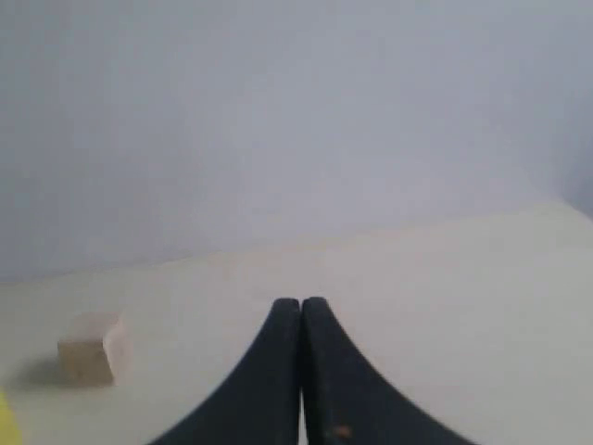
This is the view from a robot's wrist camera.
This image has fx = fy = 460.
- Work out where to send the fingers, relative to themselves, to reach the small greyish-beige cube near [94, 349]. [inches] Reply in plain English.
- The fingertips need to go 7.8 in to the left, 8.7 in down and 11.1 in forward.
